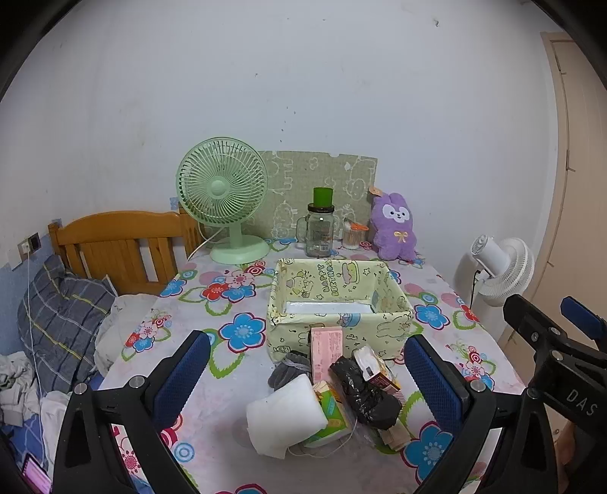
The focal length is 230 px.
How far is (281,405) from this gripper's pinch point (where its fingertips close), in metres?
0.147

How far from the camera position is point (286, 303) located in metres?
0.431

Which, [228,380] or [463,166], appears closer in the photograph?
[228,380]

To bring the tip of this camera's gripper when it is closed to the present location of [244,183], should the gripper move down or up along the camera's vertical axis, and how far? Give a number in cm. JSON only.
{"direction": "up", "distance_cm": 21.5}

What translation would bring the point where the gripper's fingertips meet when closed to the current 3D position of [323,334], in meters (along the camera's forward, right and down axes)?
(0.152, 0.022, 0.051)

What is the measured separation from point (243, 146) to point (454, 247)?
84.9cm

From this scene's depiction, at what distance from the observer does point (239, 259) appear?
0.608 m

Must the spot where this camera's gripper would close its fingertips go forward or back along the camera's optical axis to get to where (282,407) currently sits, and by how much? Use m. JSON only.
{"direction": "forward", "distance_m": 0.085}

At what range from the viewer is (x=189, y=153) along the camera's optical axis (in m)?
0.428

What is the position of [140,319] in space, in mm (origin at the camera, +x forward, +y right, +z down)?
(488, -432, 141)

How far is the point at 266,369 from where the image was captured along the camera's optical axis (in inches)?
12.44

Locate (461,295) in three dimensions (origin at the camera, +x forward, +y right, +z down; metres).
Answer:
(0.929, 0.737, 0.141)

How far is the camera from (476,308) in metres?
1.002

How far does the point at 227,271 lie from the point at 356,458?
1.618 ft

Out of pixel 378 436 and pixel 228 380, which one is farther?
pixel 228 380

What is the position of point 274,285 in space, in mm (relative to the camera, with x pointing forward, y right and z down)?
(336, -46, 29)

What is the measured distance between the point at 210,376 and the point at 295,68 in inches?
31.33

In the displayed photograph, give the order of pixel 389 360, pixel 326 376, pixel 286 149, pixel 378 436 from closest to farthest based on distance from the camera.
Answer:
pixel 378 436 → pixel 326 376 → pixel 389 360 → pixel 286 149

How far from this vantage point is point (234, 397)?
0.878 ft

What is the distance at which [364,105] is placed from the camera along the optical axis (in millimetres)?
583

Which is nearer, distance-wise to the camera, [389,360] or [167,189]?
[389,360]

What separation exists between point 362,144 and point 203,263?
0.592 meters

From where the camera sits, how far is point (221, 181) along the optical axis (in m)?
0.457

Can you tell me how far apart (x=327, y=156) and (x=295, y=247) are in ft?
0.990

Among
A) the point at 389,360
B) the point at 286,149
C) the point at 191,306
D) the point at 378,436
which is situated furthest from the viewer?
the point at 286,149

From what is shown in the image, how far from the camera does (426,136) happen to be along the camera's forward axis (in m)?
0.624

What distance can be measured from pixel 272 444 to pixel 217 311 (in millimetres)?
290
